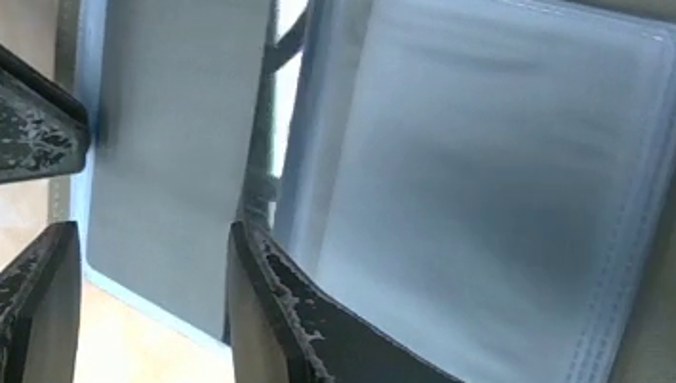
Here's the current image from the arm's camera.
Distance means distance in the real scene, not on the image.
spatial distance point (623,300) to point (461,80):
0.044 metres
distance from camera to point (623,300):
0.145 metres
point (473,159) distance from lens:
0.150 metres
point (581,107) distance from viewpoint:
0.140 metres
